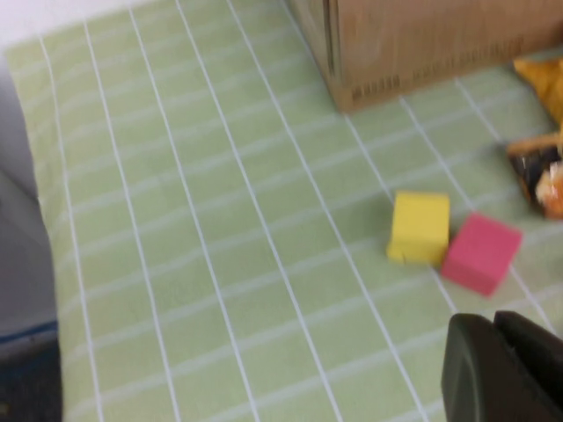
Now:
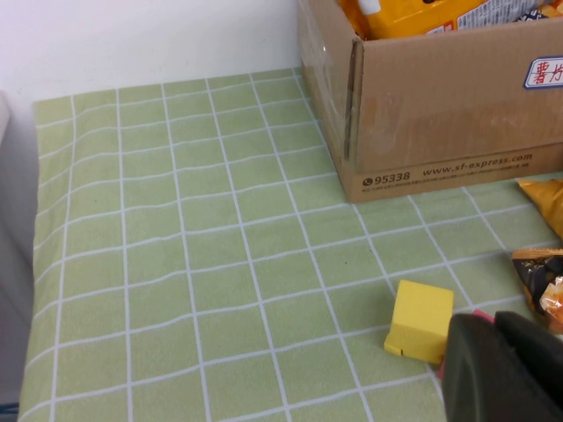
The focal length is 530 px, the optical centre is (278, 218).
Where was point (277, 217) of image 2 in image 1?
[270, 139]
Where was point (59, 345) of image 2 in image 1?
[84, 294]
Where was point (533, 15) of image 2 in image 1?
out of view
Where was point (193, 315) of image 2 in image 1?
[203, 247]
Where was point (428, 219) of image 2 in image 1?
[422, 120]
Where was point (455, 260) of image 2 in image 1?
[451, 160]
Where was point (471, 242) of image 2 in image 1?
[464, 137]
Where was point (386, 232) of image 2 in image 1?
[380, 139]
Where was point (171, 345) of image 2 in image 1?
[187, 279]
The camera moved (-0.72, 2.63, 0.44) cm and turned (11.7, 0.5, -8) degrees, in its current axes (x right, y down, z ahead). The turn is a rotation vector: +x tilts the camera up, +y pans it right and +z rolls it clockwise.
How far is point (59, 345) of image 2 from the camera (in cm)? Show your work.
Match in image 1: (84, 294)
Lens distortion: small
With the camera's turn undone = (84, 294) rotated by (-11.7, -0.5, 8) degrees = (53, 379)
Disparity in y = 379 − 345 = 34 px
Pixels from centre = 379 − 218 = 161 px
Depth = (focal length × move down − pixels from centre × move ahead) / disparity = (530 × 2.63 − 161 × 0.44) / 34 = (1393.9 − 70.84) / 34 = 1323.06 / 34 = 38.9 cm
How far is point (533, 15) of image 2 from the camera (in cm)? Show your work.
Match in image 1: out of view, so can't triangulate
Depth ≈ 41.8 cm
